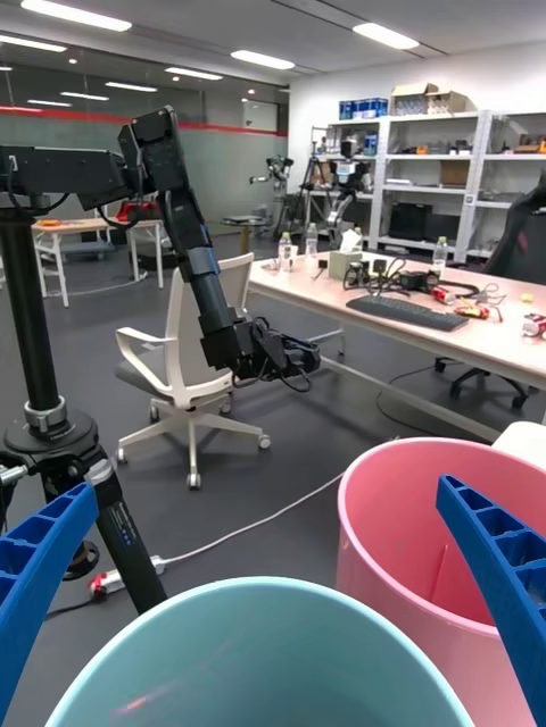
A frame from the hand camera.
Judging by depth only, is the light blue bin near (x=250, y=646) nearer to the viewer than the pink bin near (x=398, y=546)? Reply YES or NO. YES
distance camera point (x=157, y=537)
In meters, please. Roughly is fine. 1.61 meters
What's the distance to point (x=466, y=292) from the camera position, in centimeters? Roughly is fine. 196 centimeters
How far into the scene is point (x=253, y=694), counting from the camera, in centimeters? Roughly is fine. 23 centimeters
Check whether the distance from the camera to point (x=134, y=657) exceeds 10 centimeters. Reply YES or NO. YES
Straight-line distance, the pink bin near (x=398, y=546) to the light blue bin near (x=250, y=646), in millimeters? 179 millimeters
